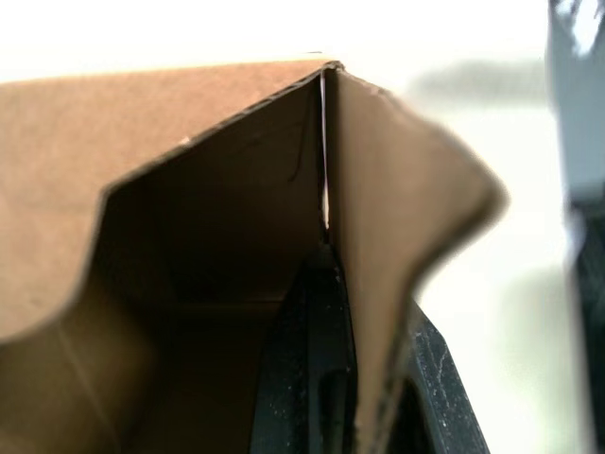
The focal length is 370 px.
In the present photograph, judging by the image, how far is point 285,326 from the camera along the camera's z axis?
63 mm

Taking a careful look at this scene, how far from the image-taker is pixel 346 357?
0.197 ft

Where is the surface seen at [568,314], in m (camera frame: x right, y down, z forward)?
(0.154, 0.051, 0.213)

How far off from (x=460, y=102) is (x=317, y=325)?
0.818ft

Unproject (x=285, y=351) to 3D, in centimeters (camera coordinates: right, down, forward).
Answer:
(-0.3, 2.0, 6.0)

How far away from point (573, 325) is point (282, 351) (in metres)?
0.22

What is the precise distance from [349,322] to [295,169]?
42 mm

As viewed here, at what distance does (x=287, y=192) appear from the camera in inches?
3.75

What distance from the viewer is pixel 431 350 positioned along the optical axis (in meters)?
0.06

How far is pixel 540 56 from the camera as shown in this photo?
11.70 inches

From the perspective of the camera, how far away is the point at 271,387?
5.6 cm

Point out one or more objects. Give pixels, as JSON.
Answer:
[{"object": "small cardboard box", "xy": [190, 190]}]

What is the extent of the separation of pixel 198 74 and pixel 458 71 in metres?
0.27

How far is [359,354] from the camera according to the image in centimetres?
6.2

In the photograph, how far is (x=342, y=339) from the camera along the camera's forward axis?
6.2cm
